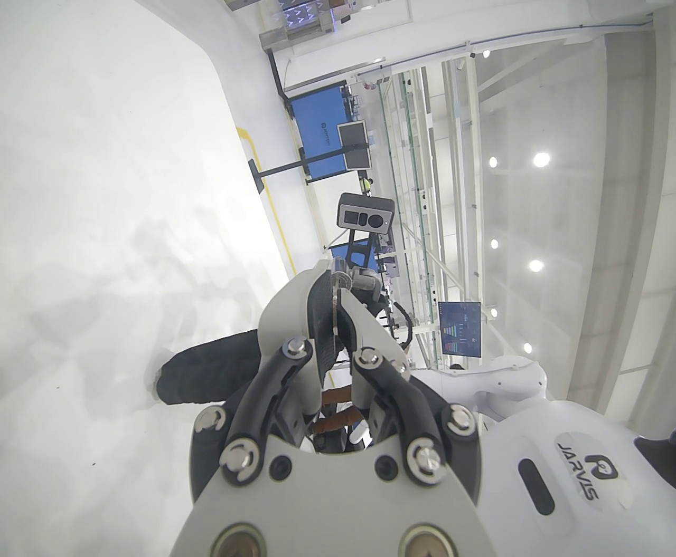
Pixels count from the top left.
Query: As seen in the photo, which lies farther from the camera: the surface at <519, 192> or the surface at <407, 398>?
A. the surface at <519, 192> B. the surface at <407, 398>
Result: A. the surface at <519, 192>
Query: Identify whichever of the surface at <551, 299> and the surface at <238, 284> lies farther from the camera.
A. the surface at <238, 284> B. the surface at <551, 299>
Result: B. the surface at <551, 299>
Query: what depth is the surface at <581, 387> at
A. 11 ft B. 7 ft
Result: A. 11 ft
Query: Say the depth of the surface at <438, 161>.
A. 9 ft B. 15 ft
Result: B. 15 ft
